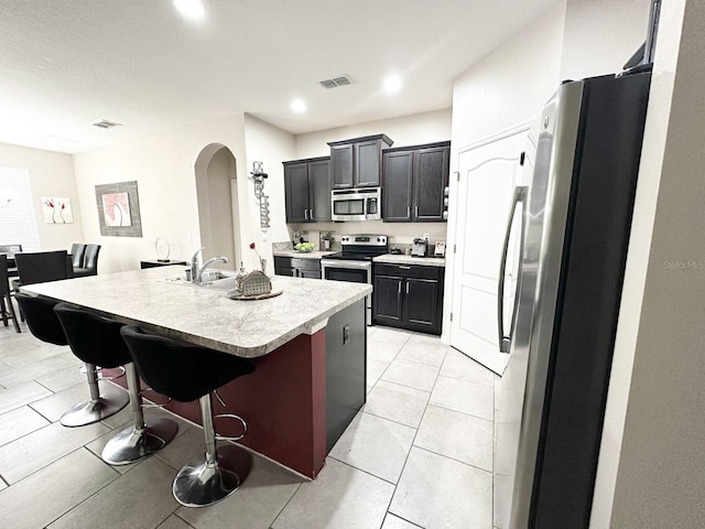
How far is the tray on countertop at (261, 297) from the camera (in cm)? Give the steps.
Edge pixels: (227, 296), (282, 294)
True span ~ 34.1 cm
Span in pixels = sqrt((282 - 227)**2 + (296 - 294)**2) = 55 px
Focal length ~ 280 px
Depth = focal length * true span / span in pixels = 280 * 34.1 / 55 = 173.6 cm
